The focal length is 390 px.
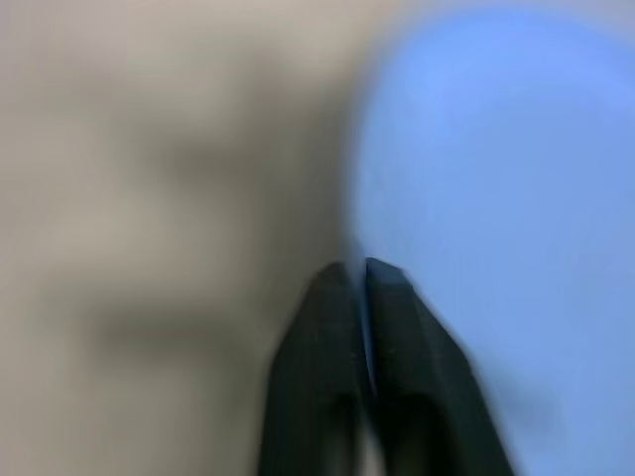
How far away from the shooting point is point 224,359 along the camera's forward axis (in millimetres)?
92

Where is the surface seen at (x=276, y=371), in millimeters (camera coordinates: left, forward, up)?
(6, 64, -22)

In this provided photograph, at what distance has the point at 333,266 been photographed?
0.295ft

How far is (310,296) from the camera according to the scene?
0.079 metres

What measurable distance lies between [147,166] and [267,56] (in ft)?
0.187

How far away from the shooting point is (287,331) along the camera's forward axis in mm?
72

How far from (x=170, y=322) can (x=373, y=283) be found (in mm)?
48

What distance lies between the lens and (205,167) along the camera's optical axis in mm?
113

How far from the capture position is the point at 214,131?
4.64 inches

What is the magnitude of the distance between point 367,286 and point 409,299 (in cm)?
1.1

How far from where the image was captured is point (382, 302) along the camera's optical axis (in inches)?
2.94

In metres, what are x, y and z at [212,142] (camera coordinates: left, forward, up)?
(0.030, 0.116, 0.029)

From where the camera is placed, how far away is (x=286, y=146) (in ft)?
0.395

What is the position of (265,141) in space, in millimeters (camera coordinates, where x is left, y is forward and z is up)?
(15, 120, 30)

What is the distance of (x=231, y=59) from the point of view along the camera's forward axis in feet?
0.427
